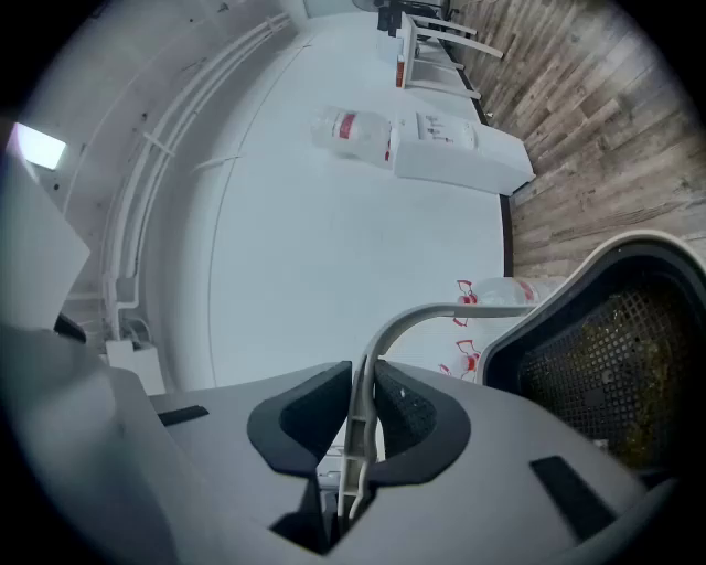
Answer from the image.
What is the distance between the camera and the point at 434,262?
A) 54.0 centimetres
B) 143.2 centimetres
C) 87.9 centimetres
C
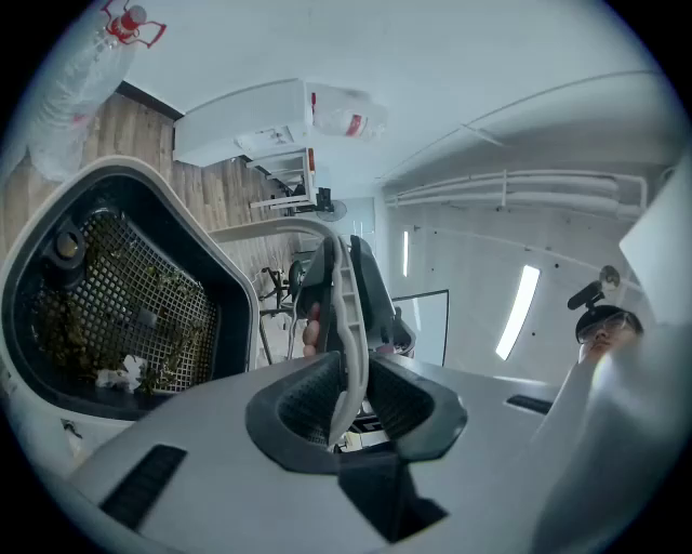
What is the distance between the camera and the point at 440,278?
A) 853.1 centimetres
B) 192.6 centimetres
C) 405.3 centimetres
C
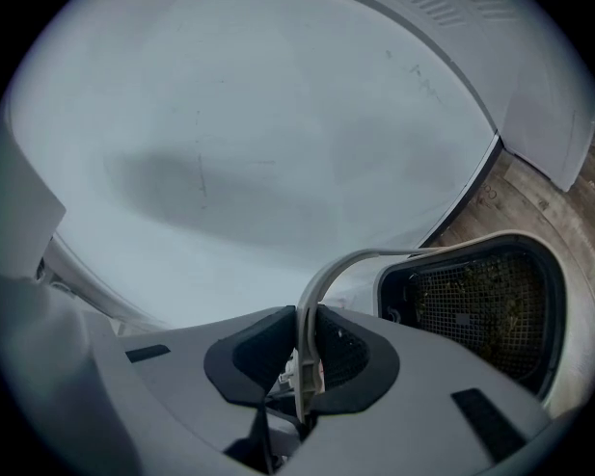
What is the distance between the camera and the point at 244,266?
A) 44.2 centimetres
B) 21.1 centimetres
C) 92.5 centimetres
A
